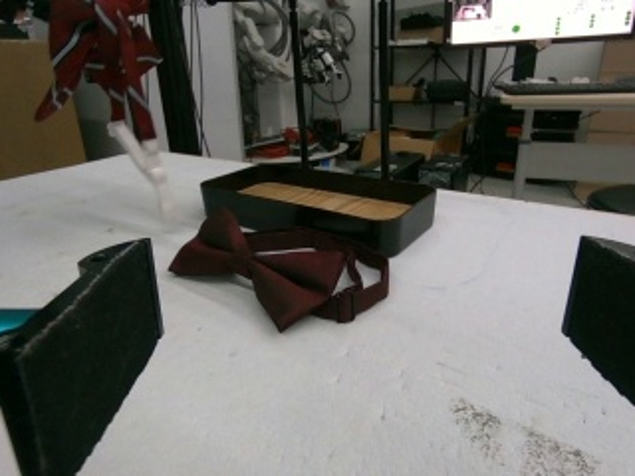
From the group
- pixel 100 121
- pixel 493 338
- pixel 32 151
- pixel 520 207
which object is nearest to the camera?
pixel 493 338

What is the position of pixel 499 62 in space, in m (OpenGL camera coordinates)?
(1.160, 1.123, -2.746)

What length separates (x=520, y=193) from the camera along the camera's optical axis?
1750mm

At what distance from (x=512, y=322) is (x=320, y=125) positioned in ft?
10.796

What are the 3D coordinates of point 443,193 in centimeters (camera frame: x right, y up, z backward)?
(12.9, 4.6, -44.2)

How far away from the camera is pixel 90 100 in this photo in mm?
2192

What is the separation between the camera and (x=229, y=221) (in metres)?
0.293

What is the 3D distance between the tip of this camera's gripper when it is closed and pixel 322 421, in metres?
0.089

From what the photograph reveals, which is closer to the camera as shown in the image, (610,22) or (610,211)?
(610,211)

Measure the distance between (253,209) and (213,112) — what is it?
6.813 feet

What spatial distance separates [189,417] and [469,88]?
2.925m

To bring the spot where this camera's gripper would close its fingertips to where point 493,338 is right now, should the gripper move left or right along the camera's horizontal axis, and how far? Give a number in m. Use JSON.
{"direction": "right", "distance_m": 0.080}

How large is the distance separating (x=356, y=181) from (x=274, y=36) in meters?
2.778

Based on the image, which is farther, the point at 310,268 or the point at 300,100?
the point at 300,100

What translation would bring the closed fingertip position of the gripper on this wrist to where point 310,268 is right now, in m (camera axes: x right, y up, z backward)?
(-0.012, -0.011, -0.133)

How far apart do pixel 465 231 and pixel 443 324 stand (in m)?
0.139

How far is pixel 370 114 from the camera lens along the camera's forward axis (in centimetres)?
333.3

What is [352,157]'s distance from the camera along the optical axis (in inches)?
127.95

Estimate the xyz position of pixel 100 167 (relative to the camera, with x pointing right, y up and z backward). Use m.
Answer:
(-0.311, 0.101, -0.614)

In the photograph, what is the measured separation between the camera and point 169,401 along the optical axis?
0.184 m

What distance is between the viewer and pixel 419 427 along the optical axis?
0.167 m

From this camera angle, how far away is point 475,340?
21.6cm

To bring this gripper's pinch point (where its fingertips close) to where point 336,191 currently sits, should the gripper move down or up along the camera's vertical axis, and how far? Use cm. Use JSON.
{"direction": "up", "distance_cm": 5.2}

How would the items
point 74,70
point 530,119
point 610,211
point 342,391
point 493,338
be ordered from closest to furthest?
1. point 342,391
2. point 493,338
3. point 74,70
4. point 610,211
5. point 530,119

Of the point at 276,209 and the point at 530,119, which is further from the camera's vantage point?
the point at 530,119

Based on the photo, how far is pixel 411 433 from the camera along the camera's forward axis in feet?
0.539

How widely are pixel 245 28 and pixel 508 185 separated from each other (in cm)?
188.2
